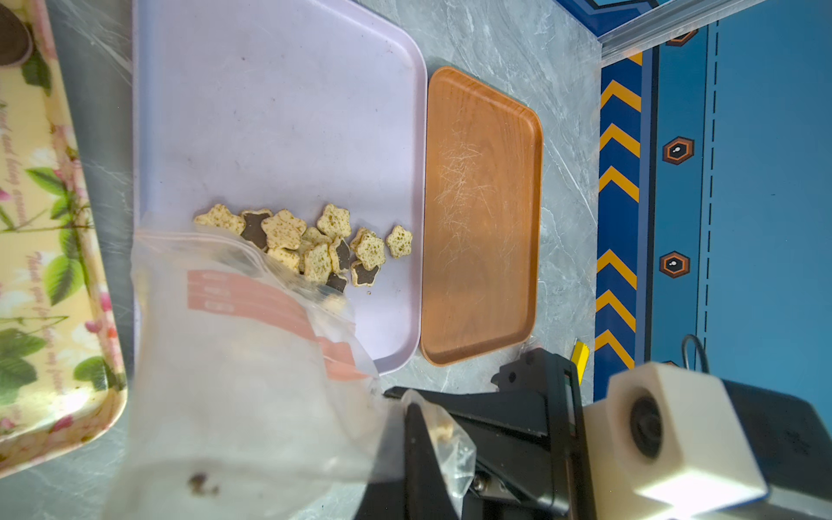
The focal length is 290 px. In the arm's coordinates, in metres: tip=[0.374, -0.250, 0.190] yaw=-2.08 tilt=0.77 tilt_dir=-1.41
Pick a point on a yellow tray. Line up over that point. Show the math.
Yellow tray: at (62, 365)
Where the gripper would land: (276, 319)
Gap right in the picture ≈ -0.113 m
Gap up in the picture ≈ -0.009 m
Picture right, in the arm's axes = (cos(yaw), sin(yaw)) = (cos(-2.08), sin(-2.08)) = (-0.487, -0.873)
Picture up, in the arm's axes = (-sin(yaw), cos(yaw)) = (0.873, -0.487)
Move = gap right × picture right + gap up × picture up = -0.113 × (-0.487, -0.873) + (-0.009) × (0.873, -0.487) = (0.047, 0.103) m
Goal = tip + move = (0.374, -0.250) + (0.047, 0.103) = (0.421, -0.147) m
Distance to move = √(0.047² + 0.103²) = 0.113 m
Lined up before the move (within 0.02 m)? 0.113 ≥ 0.02, so no
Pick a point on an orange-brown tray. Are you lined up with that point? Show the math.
Orange-brown tray: at (483, 172)
Where the gripper would land: (276, 319)
Gap right in the picture ≈ 0.244 m
Gap up in the picture ≈ 0.143 m
Picture right, in the arm's axes = (cos(yaw), sin(yaw)) = (cos(-2.08), sin(-2.08)) = (-0.487, -0.873)
Picture up, in the arm's axes = (-sin(yaw), cos(yaw)) = (0.873, -0.487)
Move = gap right × picture right + gap up × picture up = 0.244 × (-0.487, -0.873) + 0.143 × (0.873, -0.487) = (0.006, -0.283) m
Goal = tip + move = (0.374, -0.250) + (0.006, -0.283) = (0.380, -0.533) m
Distance to move = √(0.006² + (-0.283)²) = 0.283 m
Lined up (within 0.02 m)? 0.283 ≥ 0.02, so no
